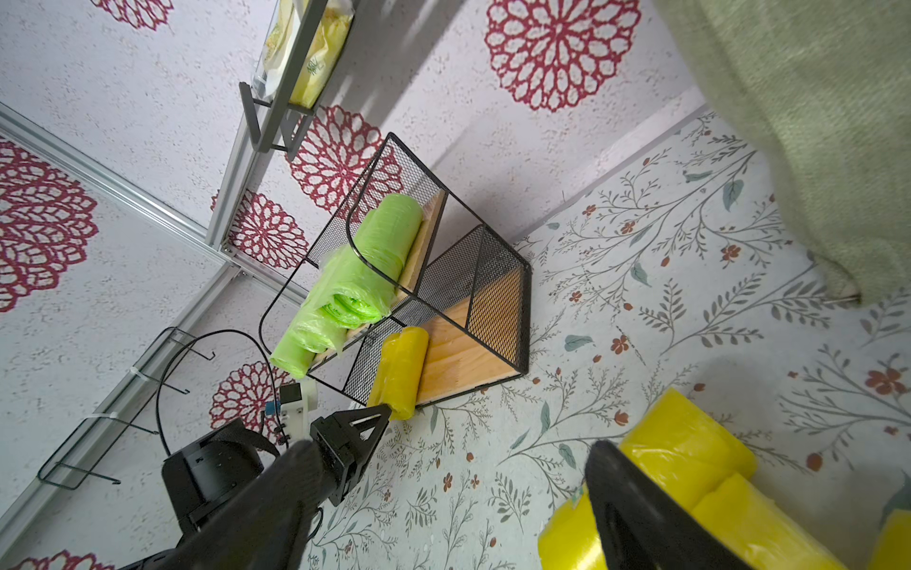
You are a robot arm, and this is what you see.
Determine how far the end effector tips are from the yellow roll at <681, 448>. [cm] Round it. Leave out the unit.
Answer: 16
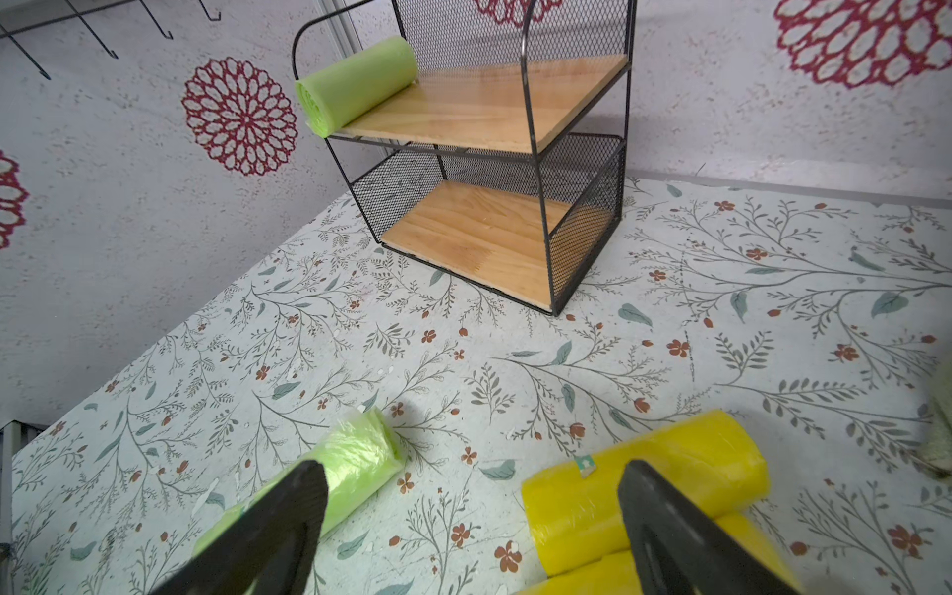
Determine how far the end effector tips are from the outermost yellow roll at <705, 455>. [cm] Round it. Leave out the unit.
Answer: 17
